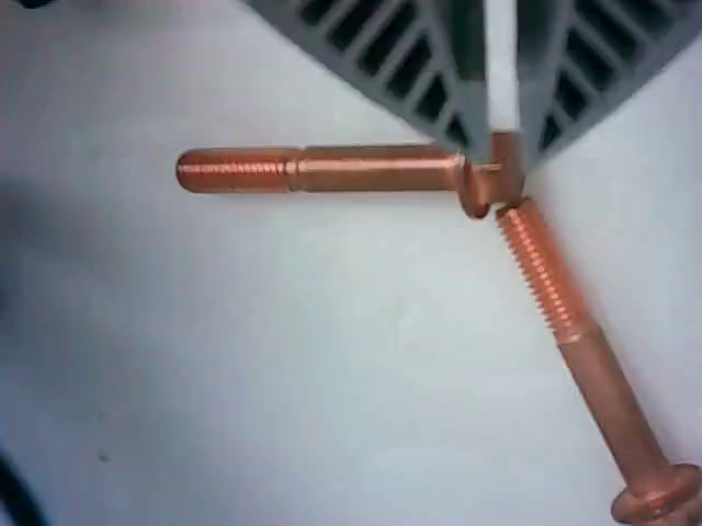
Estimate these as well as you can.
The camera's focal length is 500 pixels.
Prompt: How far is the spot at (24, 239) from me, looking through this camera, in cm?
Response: 18.7 centimeters.

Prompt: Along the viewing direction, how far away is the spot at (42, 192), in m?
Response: 0.192 meters.

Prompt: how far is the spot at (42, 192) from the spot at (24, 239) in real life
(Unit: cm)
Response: 1.9 centimeters.

